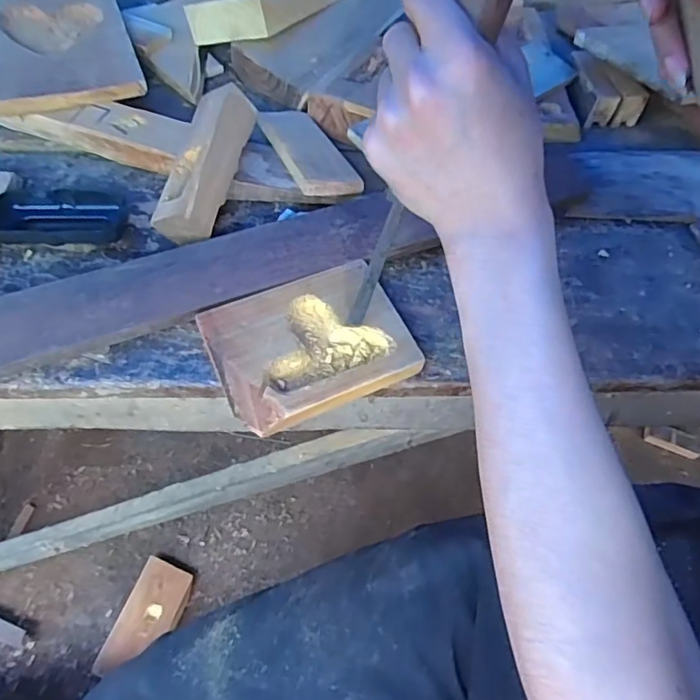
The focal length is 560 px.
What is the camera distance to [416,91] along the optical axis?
0.858 ft

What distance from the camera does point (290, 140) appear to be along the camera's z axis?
529 mm

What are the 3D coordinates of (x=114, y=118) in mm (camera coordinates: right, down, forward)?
(-227, -224, 530)

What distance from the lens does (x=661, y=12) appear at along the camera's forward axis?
0.31 metres

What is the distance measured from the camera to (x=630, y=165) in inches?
21.95

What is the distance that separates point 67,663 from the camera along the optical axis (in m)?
0.91

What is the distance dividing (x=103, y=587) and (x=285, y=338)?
0.79 meters

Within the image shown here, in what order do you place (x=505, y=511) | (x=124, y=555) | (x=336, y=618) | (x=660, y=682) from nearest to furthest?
(x=660, y=682), (x=505, y=511), (x=336, y=618), (x=124, y=555)

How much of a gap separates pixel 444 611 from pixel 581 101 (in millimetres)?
541

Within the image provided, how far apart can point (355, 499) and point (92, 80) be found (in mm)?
815

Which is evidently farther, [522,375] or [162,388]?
[162,388]

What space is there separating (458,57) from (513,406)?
0.16 meters

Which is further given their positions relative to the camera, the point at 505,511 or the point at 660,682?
the point at 505,511

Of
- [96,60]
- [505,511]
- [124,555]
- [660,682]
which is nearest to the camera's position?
[660,682]

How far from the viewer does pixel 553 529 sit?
9.63 inches

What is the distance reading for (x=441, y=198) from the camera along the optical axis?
0.30 m

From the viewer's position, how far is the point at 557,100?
1.969ft

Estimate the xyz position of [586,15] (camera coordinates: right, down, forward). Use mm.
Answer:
(325, -461, 769)

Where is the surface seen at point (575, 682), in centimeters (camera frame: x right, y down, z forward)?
(8.7, 12.8, 22.2)

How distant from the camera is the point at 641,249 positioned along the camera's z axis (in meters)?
0.53

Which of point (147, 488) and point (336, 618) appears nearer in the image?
point (336, 618)

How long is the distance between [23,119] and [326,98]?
298mm

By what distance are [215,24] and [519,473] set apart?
55.9 cm
